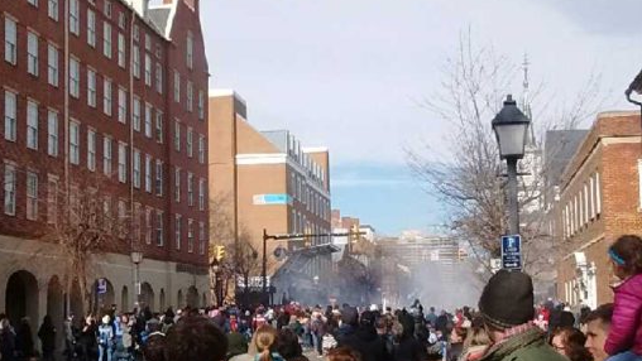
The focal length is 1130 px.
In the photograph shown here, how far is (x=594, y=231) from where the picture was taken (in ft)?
119

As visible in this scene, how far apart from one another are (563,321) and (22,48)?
106 feet

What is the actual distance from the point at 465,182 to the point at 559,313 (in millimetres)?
18570

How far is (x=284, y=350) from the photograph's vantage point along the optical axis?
27.8ft

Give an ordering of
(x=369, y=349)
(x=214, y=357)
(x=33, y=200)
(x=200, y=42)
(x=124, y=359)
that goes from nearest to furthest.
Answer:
1. (x=214, y=357)
2. (x=369, y=349)
3. (x=124, y=359)
4. (x=33, y=200)
5. (x=200, y=42)

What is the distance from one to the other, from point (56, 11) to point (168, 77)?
51.8 ft

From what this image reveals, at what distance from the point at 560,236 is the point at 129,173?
2016 cm

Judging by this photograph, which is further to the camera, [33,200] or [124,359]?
[33,200]

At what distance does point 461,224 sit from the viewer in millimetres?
34889

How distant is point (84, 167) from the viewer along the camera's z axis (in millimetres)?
47376

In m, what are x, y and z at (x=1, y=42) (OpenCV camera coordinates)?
(-11.40, -4.95, 39.93)

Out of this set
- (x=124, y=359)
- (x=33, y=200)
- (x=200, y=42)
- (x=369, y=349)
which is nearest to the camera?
(x=369, y=349)

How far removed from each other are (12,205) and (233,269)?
115 ft

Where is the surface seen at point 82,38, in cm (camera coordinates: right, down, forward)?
(-1029, -615, 4848)

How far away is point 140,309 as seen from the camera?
1486 inches

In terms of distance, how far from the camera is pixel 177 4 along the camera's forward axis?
63.9 meters

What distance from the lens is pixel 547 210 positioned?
45.4m

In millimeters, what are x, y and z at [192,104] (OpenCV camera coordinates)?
(-7511, -4473, 66058)

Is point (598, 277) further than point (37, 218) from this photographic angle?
No

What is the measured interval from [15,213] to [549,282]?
27663 mm

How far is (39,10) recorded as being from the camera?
4389 cm

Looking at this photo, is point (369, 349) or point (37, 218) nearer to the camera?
point (369, 349)

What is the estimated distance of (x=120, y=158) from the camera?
5257 centimetres
